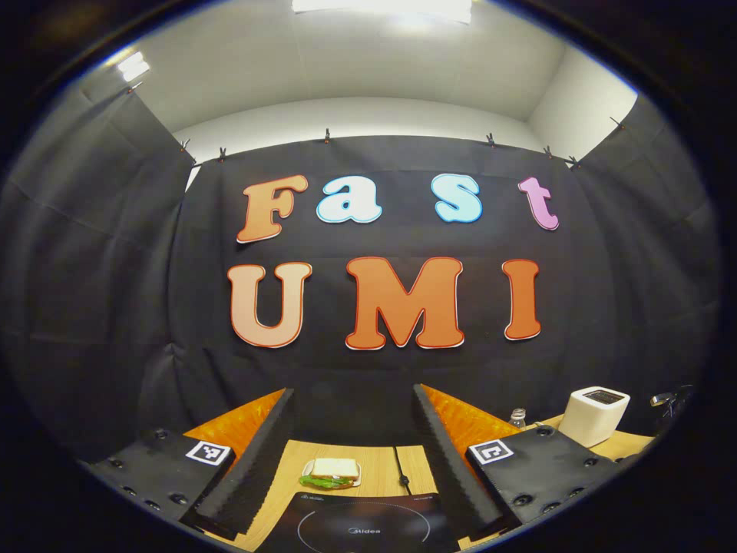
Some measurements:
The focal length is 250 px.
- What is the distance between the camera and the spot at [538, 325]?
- I'd estimate 59.9 cm.
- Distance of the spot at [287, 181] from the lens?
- The depth is 84.2 cm.
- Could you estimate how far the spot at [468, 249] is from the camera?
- The spot at [468, 249] sits about 69.6 cm away.
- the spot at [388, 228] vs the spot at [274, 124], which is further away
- The spot at [274, 124] is further away.
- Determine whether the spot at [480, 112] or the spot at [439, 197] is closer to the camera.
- The spot at [439, 197] is nearer.
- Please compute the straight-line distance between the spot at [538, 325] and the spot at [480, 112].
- About 270.1 cm apart.
